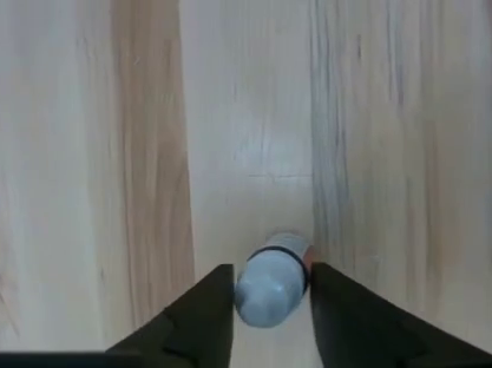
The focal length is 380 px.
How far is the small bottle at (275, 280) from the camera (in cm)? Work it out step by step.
Actual size: about 1.6 cm
Edges: (246, 267), (302, 293)
Size in the image = sqrt((302 - 246)^2 + (293 - 267)^2) = 62 px
Distance from the camera = focal length * actual size / size in the image = 380 * 1.6 / 62 = 9.8 cm
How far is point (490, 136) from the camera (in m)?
0.11
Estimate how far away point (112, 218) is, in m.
0.15
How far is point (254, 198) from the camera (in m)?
0.14
